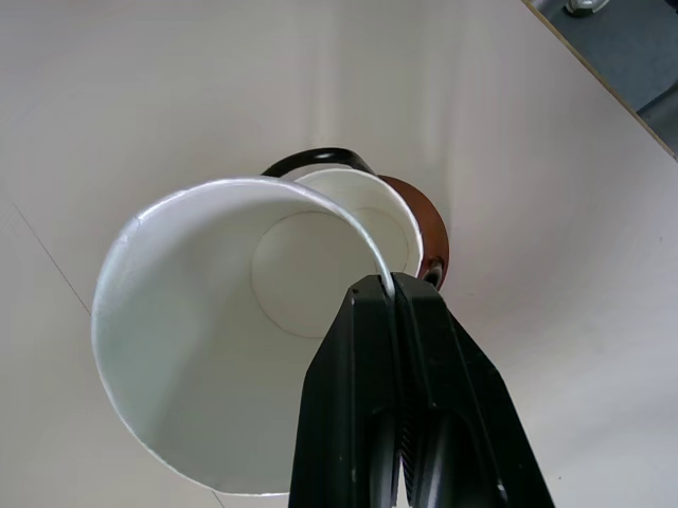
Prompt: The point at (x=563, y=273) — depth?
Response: approx. 27.6 centimetres

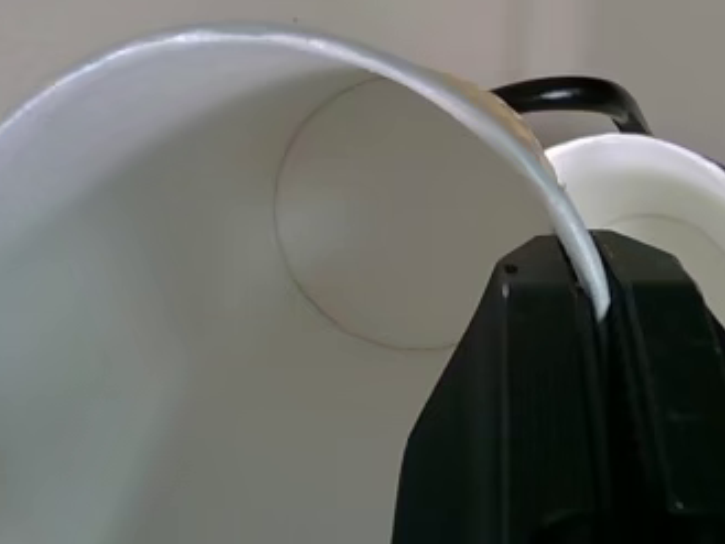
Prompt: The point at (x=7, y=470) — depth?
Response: approx. 10.4 centimetres

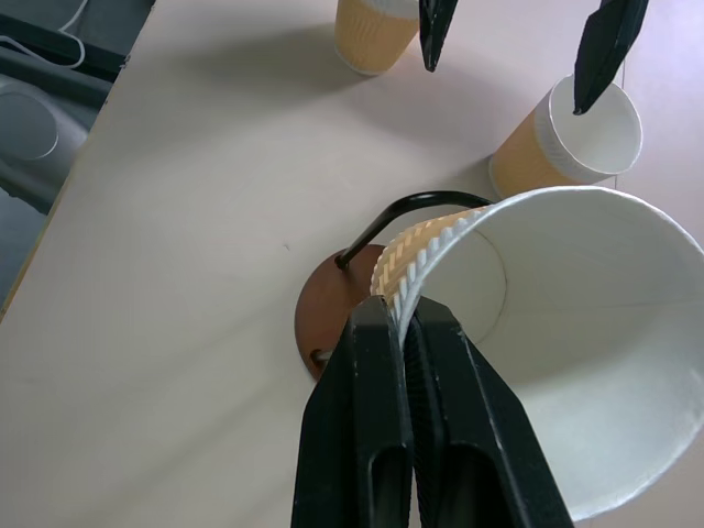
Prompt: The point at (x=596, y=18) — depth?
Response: approx. 19.9 centimetres

